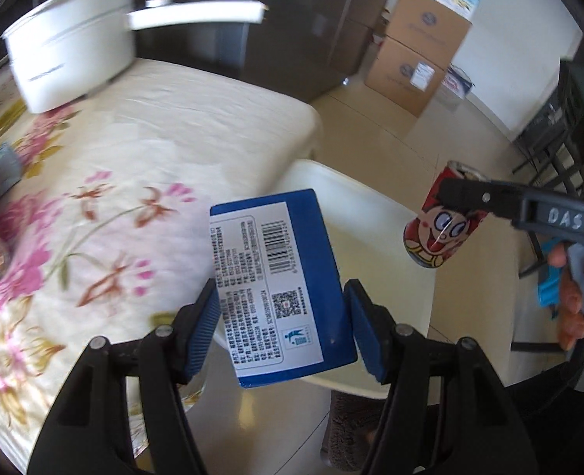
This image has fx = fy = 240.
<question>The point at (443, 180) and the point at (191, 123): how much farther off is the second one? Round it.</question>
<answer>roughly 7 centimeters</answer>
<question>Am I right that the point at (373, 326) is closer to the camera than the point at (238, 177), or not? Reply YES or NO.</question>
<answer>YES</answer>
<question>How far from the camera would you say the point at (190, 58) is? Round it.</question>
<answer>roughly 38 centimeters</answer>
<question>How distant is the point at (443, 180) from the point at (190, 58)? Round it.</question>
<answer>roughly 54 centimeters</answer>
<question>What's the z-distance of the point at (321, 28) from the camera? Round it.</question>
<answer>roughly 43 centimeters</answer>
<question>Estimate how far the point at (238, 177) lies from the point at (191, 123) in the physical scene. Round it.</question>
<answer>roughly 9 centimeters</answer>
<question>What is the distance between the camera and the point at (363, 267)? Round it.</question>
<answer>roughly 40 centimeters</answer>
